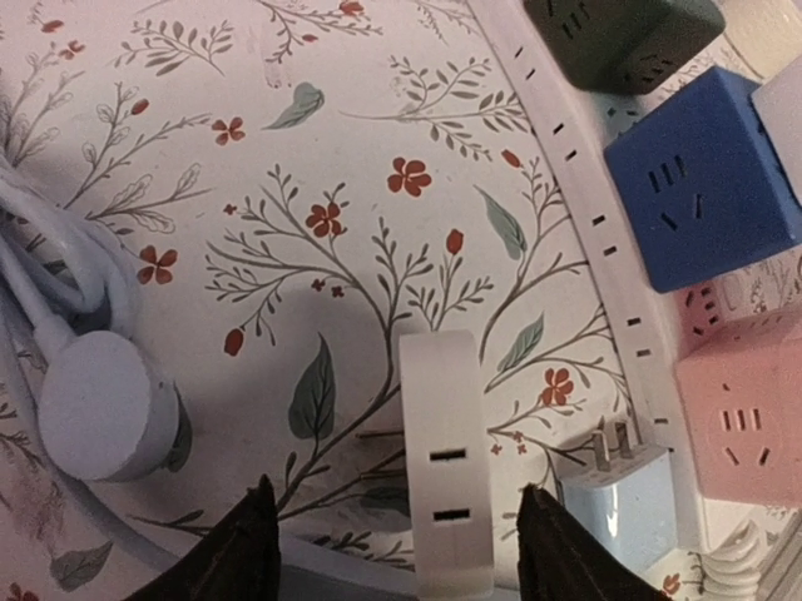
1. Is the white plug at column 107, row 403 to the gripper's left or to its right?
Left.
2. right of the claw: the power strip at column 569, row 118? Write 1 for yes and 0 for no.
1
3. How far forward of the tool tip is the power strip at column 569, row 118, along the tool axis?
Approximately 0.103 metres.
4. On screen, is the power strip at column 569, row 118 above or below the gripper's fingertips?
Above.
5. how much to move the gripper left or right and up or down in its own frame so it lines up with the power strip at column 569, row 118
Right by 0.067 metres, up by 0.086 metres.
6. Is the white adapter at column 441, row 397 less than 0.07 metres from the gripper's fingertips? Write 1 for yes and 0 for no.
1
